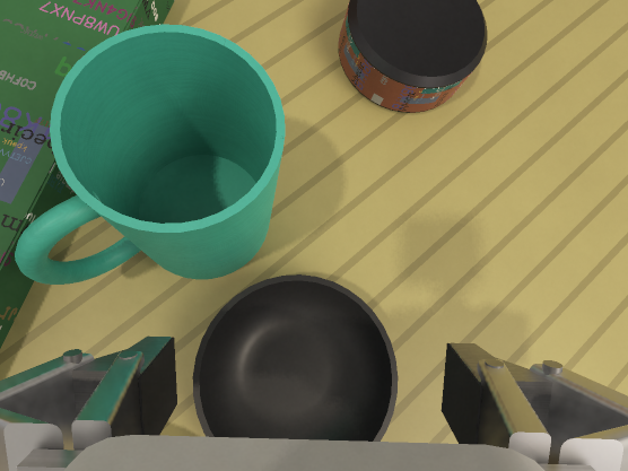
The range from the camera to point (x=433, y=358) is 233 mm.
Along the camera's viewing axis, the can at (x=411, y=41) is 240 mm out.
When the mug at (x=163, y=155) and point (x=598, y=7) are compared by distance to the camera, the closer is the mug at (x=163, y=155).
A straight line from the can at (x=411, y=41) to the bowl at (x=296, y=365) would be 191 mm long.
The bowl at (x=296, y=365) lies at roughly 216 mm from the camera.
Point (x=233, y=51) is at a depth of 145 mm.
The distance between the lens and point (x=127, y=179) is 199 mm.
